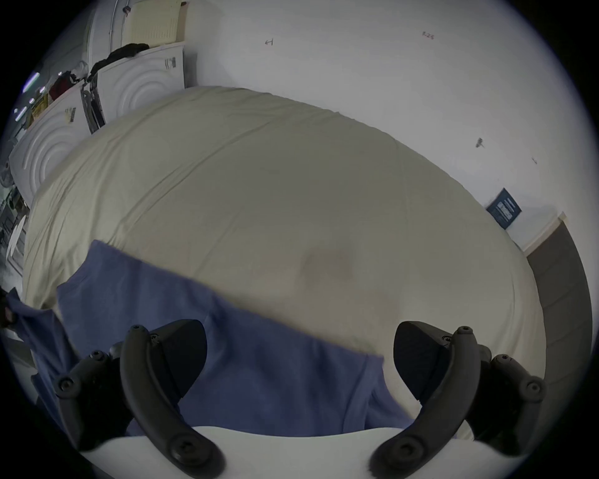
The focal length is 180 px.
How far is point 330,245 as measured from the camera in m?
0.19

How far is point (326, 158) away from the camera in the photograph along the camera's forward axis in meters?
0.30

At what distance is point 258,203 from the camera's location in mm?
206

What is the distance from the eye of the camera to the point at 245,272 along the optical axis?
15.6 cm

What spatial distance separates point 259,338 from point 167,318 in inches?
3.29

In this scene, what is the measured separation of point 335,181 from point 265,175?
106mm

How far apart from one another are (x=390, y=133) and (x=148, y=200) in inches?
30.83

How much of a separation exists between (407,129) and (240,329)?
31.14 inches

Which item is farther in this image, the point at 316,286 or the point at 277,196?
the point at 277,196

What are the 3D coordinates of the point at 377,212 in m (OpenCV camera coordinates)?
(0.113, -0.039, 0.238)

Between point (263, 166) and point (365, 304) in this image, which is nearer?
point (365, 304)

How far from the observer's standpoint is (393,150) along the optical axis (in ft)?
1.41

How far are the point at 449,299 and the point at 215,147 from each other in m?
0.44

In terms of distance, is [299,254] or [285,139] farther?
[285,139]

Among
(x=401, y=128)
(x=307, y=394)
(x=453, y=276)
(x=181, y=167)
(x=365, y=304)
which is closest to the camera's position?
(x=307, y=394)

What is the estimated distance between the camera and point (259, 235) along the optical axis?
0.595 feet

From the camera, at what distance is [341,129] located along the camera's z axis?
1.415ft

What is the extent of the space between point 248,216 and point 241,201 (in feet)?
0.08

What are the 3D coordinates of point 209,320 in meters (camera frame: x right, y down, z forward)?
(-0.074, 0.067, 0.124)

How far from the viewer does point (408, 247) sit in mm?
211

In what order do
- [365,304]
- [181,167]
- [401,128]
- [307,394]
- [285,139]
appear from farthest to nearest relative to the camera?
[401,128] → [285,139] → [181,167] → [365,304] → [307,394]

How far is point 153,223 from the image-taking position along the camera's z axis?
16.3cm

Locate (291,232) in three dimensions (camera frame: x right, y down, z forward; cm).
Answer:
(-0.9, -0.8, 19.1)
